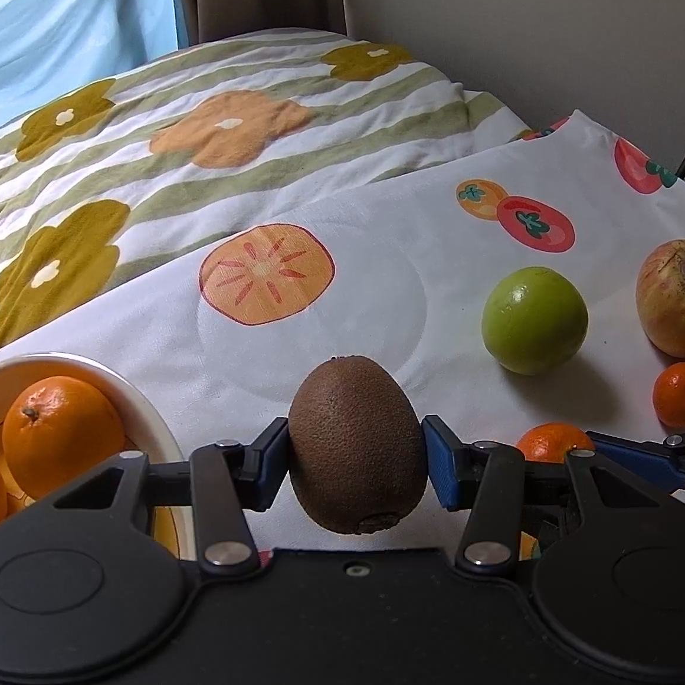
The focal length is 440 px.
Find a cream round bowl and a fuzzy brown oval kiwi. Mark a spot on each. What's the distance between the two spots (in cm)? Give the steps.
Cream round bowl: at (152, 420), depth ≈ 16.8 cm
Fuzzy brown oval kiwi: at (357, 442), depth ≈ 12.9 cm
Difference in the image plane ≈ 8.6 cm
Depth difference = 16.8 − 12.9 = 3.9 cm
Straight-line distance = √(difference in the image plane² + depth difference²) = √(8.6² + 3.9²) = 9.4 cm
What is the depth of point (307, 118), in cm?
72.8
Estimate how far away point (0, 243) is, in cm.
56.2
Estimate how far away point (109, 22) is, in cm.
95.8
